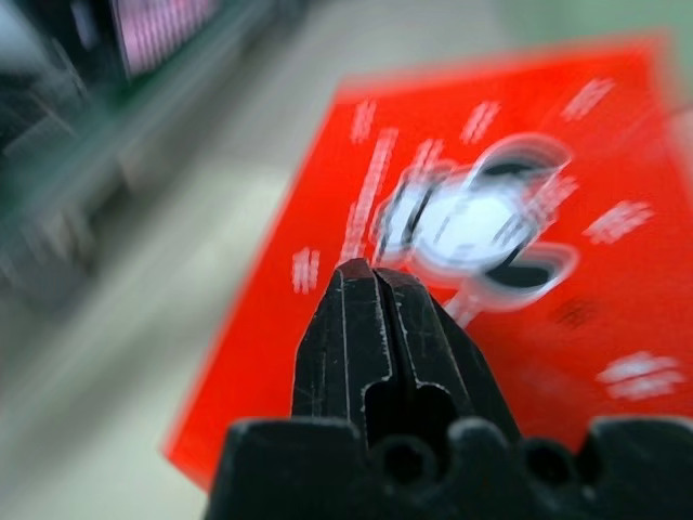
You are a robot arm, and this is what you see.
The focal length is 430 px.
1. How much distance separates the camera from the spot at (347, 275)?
8.3 cm
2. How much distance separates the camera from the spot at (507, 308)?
10.9 cm
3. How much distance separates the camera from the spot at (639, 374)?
8.9 cm
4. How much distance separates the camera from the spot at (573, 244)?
11.1 cm
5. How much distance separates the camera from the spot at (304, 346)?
7.0 cm
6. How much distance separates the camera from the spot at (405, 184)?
14.6 cm
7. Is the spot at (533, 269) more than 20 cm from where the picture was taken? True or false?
False
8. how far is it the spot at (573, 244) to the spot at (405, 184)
5.6 cm
